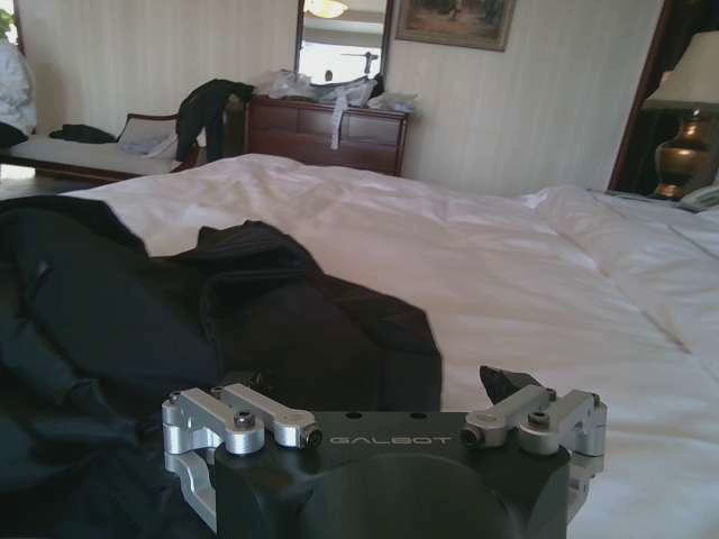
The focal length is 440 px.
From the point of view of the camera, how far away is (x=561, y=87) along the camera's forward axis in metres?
3.151

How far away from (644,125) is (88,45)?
14.142ft

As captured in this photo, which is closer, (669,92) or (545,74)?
(669,92)

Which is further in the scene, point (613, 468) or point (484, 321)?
point (484, 321)

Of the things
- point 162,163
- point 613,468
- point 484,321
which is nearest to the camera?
point 613,468

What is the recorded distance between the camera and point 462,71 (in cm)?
322.4

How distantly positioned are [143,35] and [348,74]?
1.704 meters

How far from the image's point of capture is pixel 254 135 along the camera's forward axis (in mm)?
3170

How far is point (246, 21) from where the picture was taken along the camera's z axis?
3344 mm

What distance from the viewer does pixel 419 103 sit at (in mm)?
3338

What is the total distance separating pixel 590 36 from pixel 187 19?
298.8 centimetres

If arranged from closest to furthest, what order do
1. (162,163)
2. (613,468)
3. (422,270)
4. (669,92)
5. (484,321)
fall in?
(613,468)
(484,321)
(422,270)
(669,92)
(162,163)

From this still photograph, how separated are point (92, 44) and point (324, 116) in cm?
215.8

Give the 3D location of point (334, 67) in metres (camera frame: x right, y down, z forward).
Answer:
(-0.147, -1.558, 3.319)

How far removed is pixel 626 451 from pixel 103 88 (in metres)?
4.397

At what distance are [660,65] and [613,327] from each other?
330.2cm

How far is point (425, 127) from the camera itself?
11.106 ft

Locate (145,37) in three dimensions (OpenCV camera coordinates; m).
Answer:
(-1.666, -1.893, 3.494)

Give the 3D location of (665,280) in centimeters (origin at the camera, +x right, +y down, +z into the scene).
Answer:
(44.4, 0.9, 62.0)

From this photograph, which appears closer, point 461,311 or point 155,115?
point 461,311

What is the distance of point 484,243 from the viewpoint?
83.4cm

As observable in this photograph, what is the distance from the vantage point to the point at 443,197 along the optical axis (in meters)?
1.413

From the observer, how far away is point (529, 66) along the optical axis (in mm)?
3144
